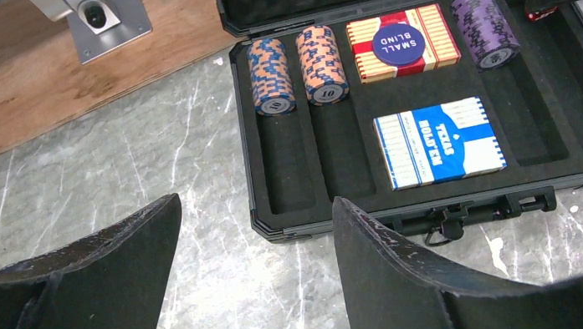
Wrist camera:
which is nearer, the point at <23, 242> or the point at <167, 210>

point at <167, 210>

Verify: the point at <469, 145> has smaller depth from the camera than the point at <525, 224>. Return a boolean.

true

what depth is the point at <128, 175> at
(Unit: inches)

16.0

